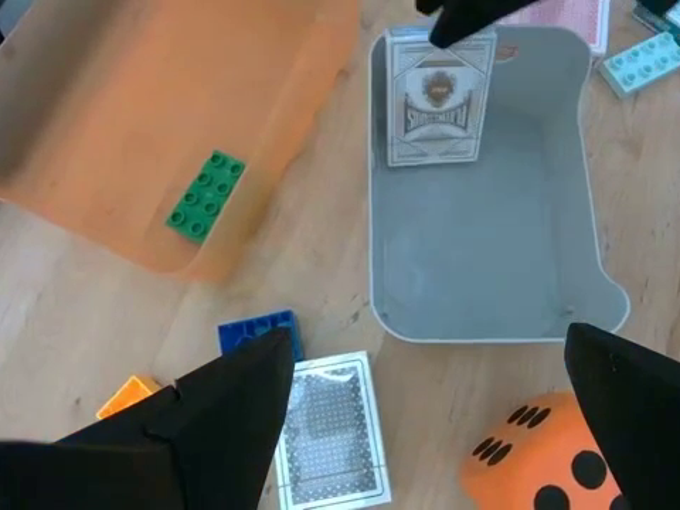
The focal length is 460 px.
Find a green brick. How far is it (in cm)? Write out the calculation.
Position in the image: (206, 191)
Edge pixels: (181, 236), (230, 156)
Size in the image = sqrt((230 - 181)^2 + (236 - 156)^2) = 94 px
True size: about 6.5 cm
Depth = focal length * true size / size in the image = 460 * 6.5 / 94 = 31.8 cm
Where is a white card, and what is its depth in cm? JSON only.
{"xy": [437, 101], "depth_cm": 29.7}
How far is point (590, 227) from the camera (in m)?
0.277
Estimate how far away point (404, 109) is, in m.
0.299
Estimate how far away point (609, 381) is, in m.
0.088
